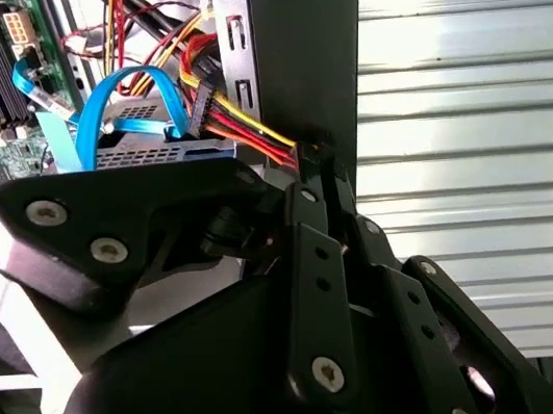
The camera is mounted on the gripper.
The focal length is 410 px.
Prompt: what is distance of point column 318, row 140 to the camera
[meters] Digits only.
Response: 0.160

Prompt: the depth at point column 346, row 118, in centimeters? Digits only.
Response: 15.6

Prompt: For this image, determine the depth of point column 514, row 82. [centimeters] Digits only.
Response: 32.3

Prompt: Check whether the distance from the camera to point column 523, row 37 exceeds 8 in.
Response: yep

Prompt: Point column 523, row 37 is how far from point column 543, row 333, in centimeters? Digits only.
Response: 36.1

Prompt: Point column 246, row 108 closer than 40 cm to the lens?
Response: yep

